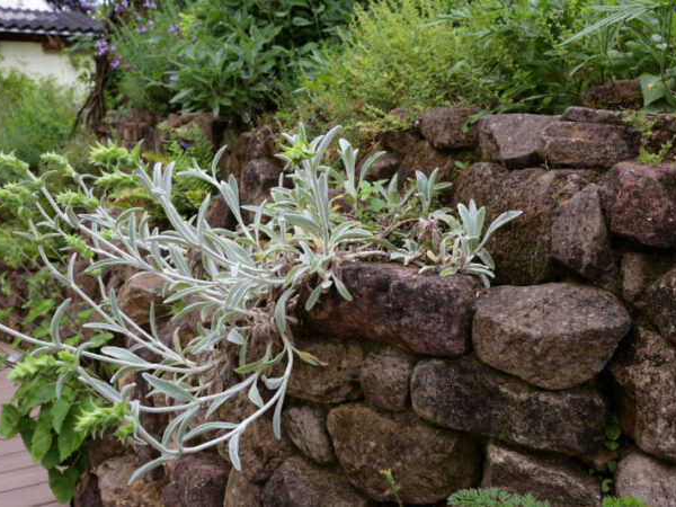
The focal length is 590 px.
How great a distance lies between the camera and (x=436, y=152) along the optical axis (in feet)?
7.23

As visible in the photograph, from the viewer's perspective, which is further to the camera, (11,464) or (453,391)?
(11,464)

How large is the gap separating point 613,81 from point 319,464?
1.57 meters

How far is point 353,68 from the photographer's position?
2.75m

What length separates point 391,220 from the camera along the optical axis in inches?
79.9

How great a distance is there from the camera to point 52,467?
2529mm

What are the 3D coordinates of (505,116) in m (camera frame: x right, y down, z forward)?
(0.55, -0.45, 1.93)

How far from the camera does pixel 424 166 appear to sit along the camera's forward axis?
7.32ft

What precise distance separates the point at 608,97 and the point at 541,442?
115cm

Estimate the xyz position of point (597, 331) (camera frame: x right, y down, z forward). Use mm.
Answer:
(606, 183, 1377)

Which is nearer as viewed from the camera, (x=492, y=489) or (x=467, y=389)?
(x=492, y=489)

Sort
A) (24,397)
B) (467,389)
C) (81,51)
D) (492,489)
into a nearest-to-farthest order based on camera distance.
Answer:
(492,489) < (467,389) < (24,397) < (81,51)

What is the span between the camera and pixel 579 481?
142 cm

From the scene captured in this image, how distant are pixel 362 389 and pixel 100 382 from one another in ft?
2.44

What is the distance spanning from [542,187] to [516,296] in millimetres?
357

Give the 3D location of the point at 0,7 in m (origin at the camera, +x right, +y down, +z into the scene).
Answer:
(-7.37, -5.38, 13.11)

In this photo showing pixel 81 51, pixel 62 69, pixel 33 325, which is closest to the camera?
pixel 33 325

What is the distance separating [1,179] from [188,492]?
4.88 m

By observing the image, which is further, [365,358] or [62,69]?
[62,69]

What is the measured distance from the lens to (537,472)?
1454 mm

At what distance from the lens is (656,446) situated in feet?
4.33

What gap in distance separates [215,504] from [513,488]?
3.85ft

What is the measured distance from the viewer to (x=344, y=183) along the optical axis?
2.04 meters
